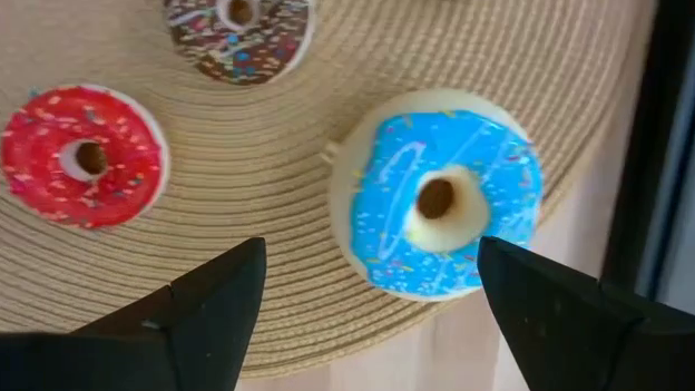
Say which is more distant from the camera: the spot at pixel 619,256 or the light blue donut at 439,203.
the spot at pixel 619,256

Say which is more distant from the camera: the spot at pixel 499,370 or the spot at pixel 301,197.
the spot at pixel 499,370

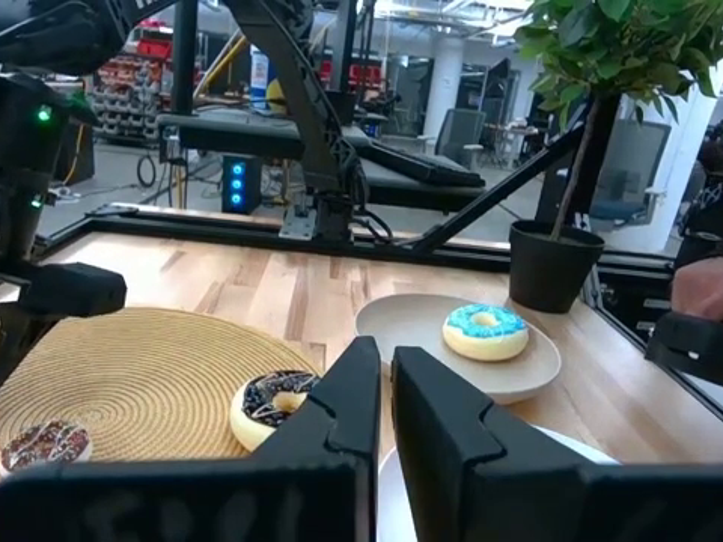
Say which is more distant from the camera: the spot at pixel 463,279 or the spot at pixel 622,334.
the spot at pixel 463,279

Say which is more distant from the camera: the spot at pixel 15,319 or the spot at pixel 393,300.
the spot at pixel 393,300

